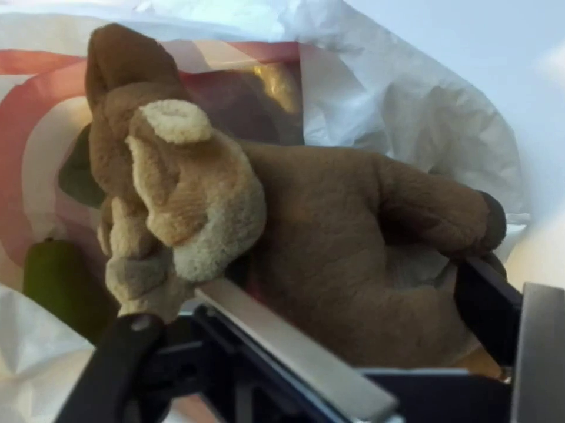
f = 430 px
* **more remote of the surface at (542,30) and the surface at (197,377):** The surface at (542,30).
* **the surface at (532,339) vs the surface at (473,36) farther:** The surface at (473,36).
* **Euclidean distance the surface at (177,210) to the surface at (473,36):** 0.174 m.
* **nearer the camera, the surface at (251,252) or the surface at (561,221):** The surface at (251,252).
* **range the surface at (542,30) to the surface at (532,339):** 0.170 m.
